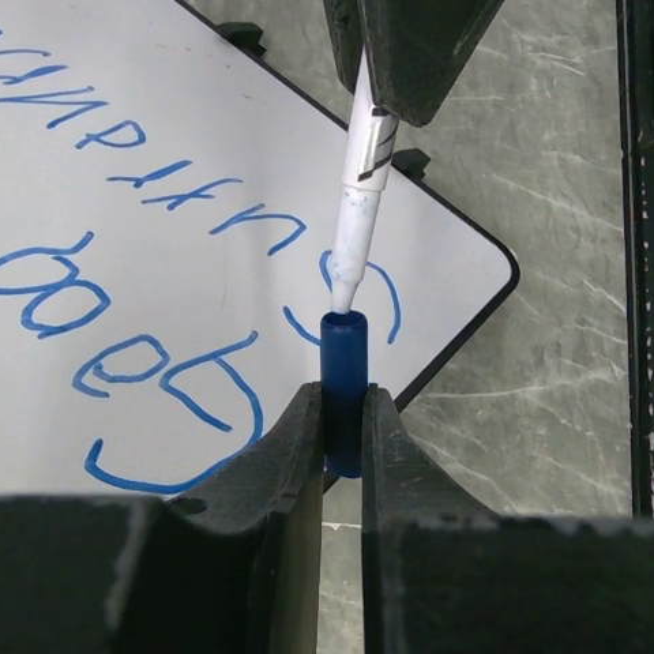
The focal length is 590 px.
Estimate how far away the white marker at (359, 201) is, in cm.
12.6
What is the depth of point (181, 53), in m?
0.366
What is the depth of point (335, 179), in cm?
33.9
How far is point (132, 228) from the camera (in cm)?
26.9
